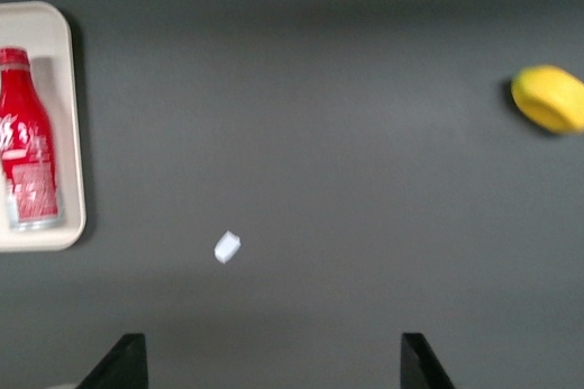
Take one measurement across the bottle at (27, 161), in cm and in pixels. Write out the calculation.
True size ≈ 18.8 cm
Endpoints: (10, 48), (38, 228)
Apparent size = √((38 - 10)² + (228 - 48)²) = 182 px
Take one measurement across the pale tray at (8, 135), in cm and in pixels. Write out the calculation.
True size ≈ 27.1 cm
Endpoints: (8, 3), (8, 251)
Apparent size = 251 - 3 = 248 px
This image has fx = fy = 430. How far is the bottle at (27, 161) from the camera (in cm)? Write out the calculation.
Depth = focal length · true size / apparent size = 430 · 18.8 / 182 = 44.4 cm
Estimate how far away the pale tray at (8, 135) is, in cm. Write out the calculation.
Depth = focal length · true size / apparent size = 430 · 27.1 / 248 = 47.0 cm
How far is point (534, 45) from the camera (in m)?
0.452
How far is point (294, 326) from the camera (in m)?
0.483
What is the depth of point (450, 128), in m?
0.461
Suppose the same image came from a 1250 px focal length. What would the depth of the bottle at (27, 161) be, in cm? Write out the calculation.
Depth = focal length · true size / apparent size = 1250 · 18.8 / 182 = 129.1 cm
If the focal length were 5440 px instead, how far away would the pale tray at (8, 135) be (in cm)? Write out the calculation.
Depth = focal length · true size / apparent size = 5440 · 27.1 / 248 = 594.5 cm
